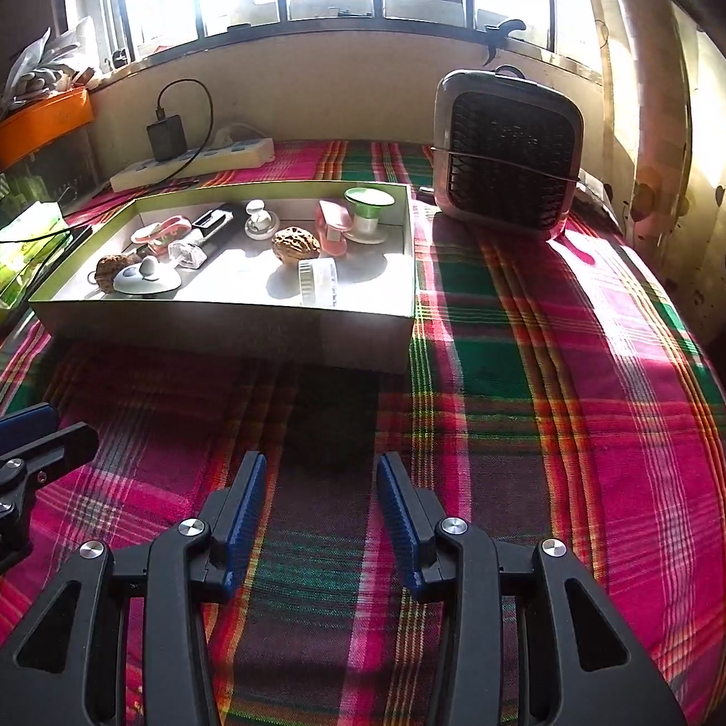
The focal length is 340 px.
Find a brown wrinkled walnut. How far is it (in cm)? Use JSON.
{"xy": [291, 246], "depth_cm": 19.3}
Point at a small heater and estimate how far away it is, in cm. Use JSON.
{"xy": [509, 137], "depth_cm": 17.1}
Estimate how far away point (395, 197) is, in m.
0.220
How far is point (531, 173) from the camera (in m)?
0.182
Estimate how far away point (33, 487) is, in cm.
9.1
